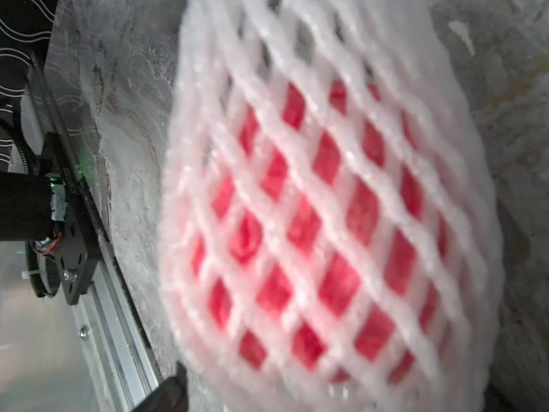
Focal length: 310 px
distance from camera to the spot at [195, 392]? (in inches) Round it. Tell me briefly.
From the viewpoint of this photo, the spot at [195, 392] is 7 in away.
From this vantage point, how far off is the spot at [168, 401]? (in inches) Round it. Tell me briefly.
The camera is separated from the spot at [168, 401] by 3 in.
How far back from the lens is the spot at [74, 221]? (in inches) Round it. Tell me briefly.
Seen from the camera, the spot at [74, 221] lies at a depth of 13 in.
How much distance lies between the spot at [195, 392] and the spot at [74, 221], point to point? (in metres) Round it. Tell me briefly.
Measured point to point, the spot at [195, 392] and the spot at [74, 221] are 0.21 m apart.
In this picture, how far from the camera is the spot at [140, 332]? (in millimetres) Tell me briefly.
Measured from the camera, the spot at [140, 332] is 245 mm away.
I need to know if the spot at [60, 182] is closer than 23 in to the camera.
Yes
